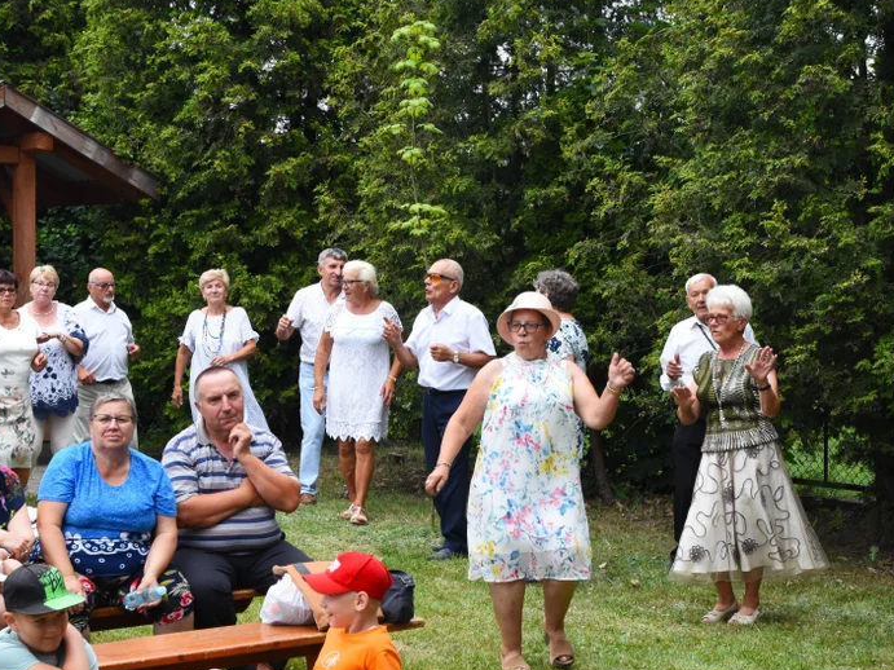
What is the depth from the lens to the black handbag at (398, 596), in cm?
542.2
